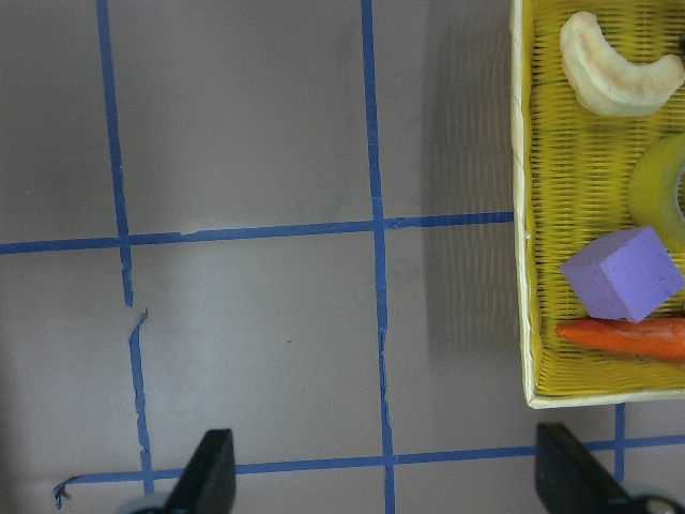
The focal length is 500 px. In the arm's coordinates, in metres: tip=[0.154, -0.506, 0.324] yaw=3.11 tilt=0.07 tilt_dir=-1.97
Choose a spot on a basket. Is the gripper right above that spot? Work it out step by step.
Basket: pixel (576, 155)
Going straight down, the gripper lands at: (352, 304)
Error right in the image ≈ 0.213 m
Error up in the image ≈ 0.137 m
Image right, in the arm's axes = (cos(yaw), sin(yaw)) = (cos(3.11), sin(3.11)) = (-1.000, 0.032)
Image up, in the arm's axes = (-sin(yaw), cos(yaw)) = (-0.032, -1.000)
Move = error right · image right + error up · image up = 0.213 · (-1.000, 0.032) + 0.137 · (-0.032, -1.000) = (-0.217, -0.130) m
New position = tip + move = (0.154, -0.506) + (-0.217, -0.130) = (-0.063, -0.636) m
Distance to move = √((-0.217)² + (-0.130)²) = 0.253 m
Lined up (within 0.02 m)? 0.253 ≥ 0.02, so no
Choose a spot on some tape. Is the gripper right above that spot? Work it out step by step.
Tape: pixel (659, 168)
Going straight down, the gripper lands at: (352, 304)
Error right in the image ≈ 0.267 m
Error up in the image ≈ 0.119 m
Image right, in the arm's axes = (cos(yaw), sin(yaw)) = (cos(3.11), sin(3.11)) = (-1.000, 0.032)
Image up, in the arm's axes = (-sin(yaw), cos(yaw)) = (-0.032, -1.000)
Move = error right · image right + error up · image up = 0.267 · (-1.000, 0.032) + 0.119 · (-0.032, -1.000) = (-0.271, -0.110) m
New position = tip + move = (0.154, -0.506) + (-0.271, -0.110) = (-0.117, -0.616) m
Distance to move = √((-0.271)² + (-0.110)²) = 0.292 m
Lined up (within 0.02 m)? 0.292 ≥ 0.02, so no
